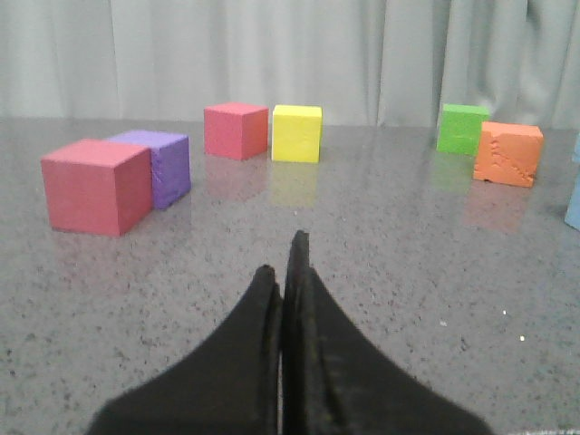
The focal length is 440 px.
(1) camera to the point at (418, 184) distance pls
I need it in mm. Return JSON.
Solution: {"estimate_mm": 502}
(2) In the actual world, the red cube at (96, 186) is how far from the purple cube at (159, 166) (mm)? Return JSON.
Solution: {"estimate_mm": 64}
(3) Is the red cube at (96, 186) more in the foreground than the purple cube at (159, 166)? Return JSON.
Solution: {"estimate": true}
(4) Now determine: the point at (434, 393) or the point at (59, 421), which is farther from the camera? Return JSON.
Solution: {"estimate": "point at (59, 421)"}
